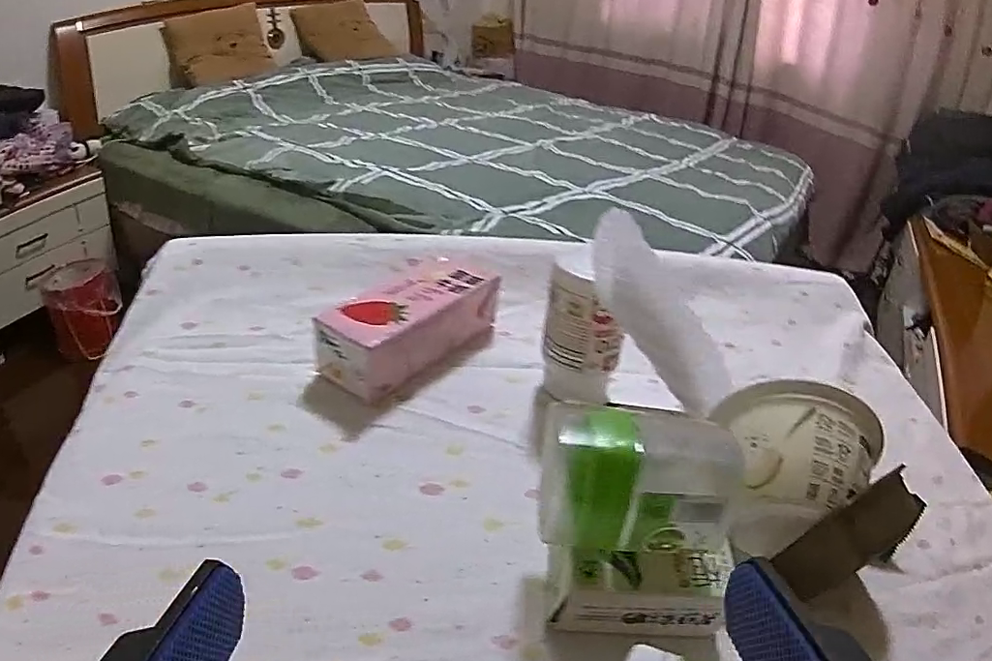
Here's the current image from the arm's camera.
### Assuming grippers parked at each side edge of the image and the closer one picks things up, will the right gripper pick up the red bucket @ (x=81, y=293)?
No

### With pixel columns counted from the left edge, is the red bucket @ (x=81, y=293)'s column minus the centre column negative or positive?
Negative

